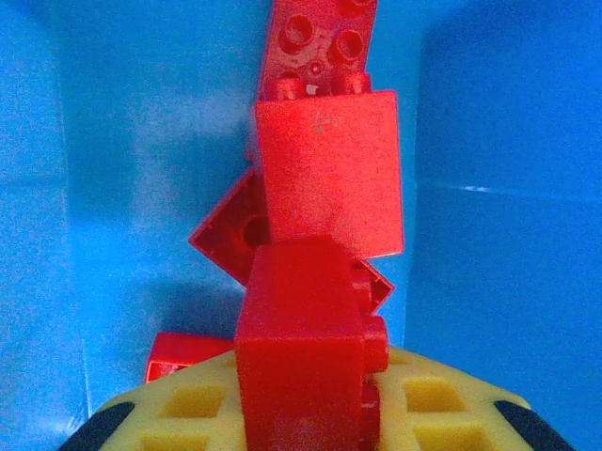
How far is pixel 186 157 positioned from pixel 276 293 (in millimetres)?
80

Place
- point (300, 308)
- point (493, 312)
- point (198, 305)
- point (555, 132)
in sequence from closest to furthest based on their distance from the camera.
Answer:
1. point (300, 308)
2. point (555, 132)
3. point (493, 312)
4. point (198, 305)

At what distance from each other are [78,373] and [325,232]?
104mm

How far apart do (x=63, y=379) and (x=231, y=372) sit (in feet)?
0.248

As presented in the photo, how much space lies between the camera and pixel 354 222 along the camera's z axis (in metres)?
0.085

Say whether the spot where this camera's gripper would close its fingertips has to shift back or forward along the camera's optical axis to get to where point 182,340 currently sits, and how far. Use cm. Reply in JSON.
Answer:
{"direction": "forward", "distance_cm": 3.7}

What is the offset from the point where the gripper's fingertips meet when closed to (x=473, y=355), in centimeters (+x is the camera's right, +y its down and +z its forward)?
(5.4, 0.7, 2.7)

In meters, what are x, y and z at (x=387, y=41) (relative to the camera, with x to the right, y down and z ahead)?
(0.030, -0.069, 0.136)

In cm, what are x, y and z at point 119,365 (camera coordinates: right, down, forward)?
(-6.8, 5.1, 13.4)

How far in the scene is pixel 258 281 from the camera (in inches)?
2.76

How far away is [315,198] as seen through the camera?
8.3 centimetres

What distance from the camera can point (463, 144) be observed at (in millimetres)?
122

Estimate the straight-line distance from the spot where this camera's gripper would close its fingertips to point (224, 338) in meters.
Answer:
0.058

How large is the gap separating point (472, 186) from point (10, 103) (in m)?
0.131

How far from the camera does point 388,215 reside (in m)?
0.086

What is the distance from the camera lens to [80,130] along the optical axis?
0.389 feet

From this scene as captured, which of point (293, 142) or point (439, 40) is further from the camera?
point (439, 40)

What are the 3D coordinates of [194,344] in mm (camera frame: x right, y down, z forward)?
(-39, 42, 129)

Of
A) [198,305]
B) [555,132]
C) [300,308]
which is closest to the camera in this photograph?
[300,308]

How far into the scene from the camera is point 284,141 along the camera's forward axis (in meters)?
0.080

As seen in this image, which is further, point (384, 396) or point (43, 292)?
point (43, 292)

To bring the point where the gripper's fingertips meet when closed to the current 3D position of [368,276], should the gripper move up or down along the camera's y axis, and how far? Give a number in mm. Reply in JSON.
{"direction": "up", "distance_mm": 25}

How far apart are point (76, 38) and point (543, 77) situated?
135 mm

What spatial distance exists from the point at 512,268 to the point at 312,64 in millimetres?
85

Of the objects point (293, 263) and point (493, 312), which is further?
point (493, 312)

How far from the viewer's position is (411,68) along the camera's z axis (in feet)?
0.460

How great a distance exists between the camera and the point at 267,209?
0.277ft
